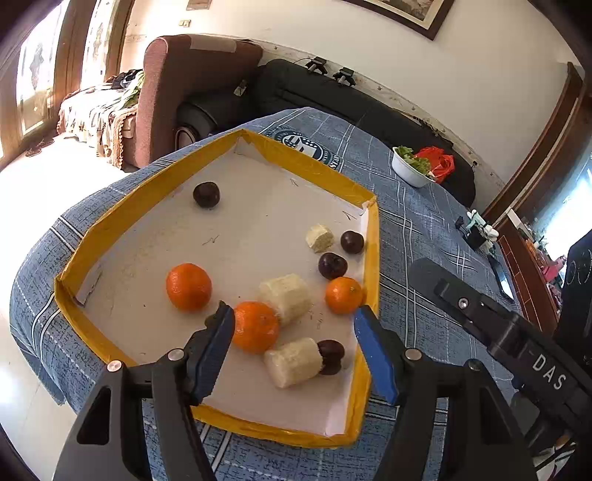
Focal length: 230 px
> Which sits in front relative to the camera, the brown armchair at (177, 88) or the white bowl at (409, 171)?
white bowl
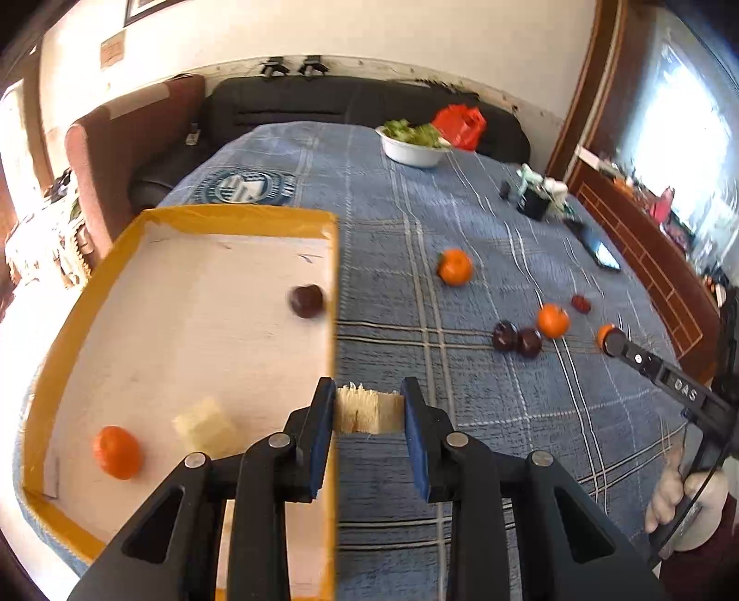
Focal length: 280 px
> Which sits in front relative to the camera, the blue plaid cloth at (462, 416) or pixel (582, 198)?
blue plaid cloth at (462, 416)
